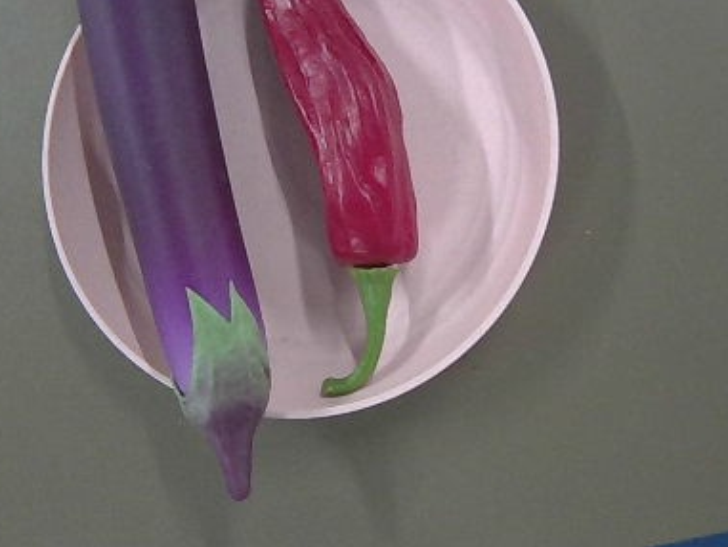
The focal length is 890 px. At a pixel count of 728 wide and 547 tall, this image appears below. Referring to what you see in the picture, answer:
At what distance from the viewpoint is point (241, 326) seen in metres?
0.312

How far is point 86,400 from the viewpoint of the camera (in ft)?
1.259

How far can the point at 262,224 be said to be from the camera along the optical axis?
0.364m

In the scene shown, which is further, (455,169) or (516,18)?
(455,169)

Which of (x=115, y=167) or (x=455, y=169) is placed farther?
(x=455, y=169)

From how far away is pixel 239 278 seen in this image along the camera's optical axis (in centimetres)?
31.9

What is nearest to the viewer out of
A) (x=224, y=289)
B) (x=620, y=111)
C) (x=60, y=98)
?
(x=224, y=289)

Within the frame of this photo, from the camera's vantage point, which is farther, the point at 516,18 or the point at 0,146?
the point at 0,146

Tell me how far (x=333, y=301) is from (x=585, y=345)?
0.100m

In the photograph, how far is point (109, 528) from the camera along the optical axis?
0.380 m

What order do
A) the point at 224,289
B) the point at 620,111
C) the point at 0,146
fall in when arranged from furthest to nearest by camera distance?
1. the point at 0,146
2. the point at 620,111
3. the point at 224,289

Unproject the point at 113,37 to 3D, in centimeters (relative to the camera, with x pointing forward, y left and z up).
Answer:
(31.2, 8.7, 8.2)

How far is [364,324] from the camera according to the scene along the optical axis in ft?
1.155

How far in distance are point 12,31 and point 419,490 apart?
0.868 ft

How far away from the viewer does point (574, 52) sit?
340 mm

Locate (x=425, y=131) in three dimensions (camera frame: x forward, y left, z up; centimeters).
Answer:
(34.9, -2.4, 5.7)

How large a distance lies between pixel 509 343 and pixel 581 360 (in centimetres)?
2.8

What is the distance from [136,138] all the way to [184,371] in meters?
0.083

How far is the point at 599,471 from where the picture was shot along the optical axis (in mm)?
335

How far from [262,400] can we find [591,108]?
166mm

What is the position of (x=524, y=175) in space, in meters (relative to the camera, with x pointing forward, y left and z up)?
(0.332, -0.061, 0.037)

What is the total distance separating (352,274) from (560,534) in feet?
0.414

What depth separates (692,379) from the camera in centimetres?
32.7
